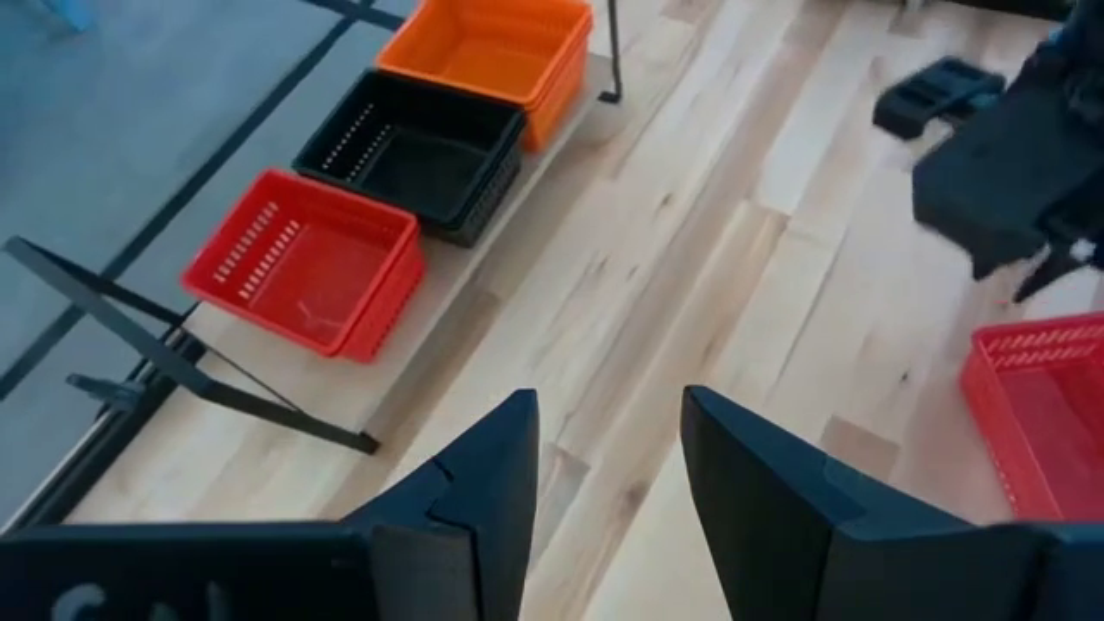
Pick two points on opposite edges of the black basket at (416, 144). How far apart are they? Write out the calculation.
Physical size ≈ 15.8 cm
Edges: (339, 107), (507, 187)
Apparent size = √((507 − 339)² + (187 − 107)²) = 186 px
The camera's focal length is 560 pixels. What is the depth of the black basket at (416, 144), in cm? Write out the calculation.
Distance = focal length × physical size ÷ apparent size = 560 × 15.8 ÷ 186 = 47.6 cm
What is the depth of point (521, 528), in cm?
8.5
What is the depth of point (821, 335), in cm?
42.2
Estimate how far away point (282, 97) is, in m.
1.962
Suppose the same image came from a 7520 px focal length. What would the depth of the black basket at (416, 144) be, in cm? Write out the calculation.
Distance = focal length × physical size ÷ apparent size = 7520 × 15.8 ÷ 186 = 638.8 cm
